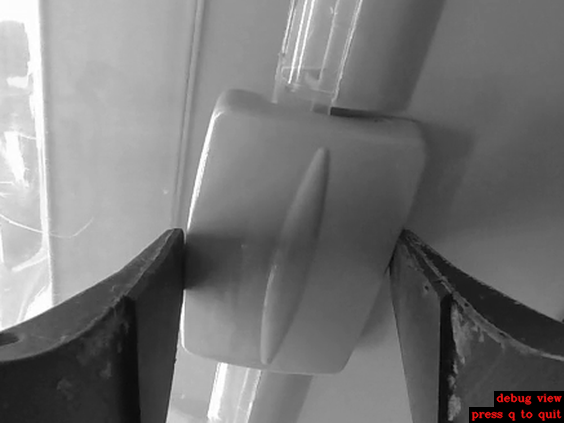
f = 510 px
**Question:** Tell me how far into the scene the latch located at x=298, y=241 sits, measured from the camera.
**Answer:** 5.1 inches

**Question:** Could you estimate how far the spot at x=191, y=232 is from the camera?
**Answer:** 5.2 inches

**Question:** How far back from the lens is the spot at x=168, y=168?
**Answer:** 6.4 inches

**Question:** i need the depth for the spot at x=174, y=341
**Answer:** 4.7 inches

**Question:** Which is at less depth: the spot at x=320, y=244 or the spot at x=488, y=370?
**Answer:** The spot at x=488, y=370

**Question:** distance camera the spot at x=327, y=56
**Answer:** 5.0 inches

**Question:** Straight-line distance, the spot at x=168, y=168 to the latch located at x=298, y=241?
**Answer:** 2.3 inches

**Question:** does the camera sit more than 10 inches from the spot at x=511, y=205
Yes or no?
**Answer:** No

